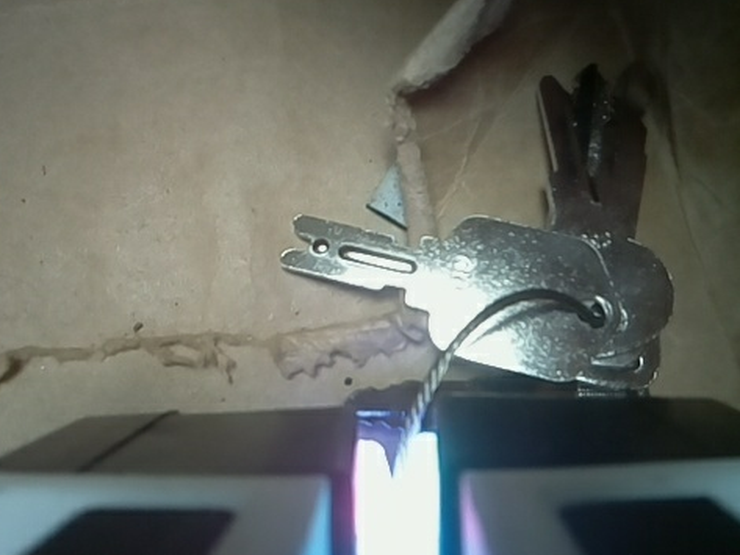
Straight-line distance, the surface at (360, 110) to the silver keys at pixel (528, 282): 4 cm.
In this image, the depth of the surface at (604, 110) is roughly 9 cm.
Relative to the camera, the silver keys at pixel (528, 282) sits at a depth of 8 cm.
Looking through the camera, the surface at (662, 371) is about 9 cm away.
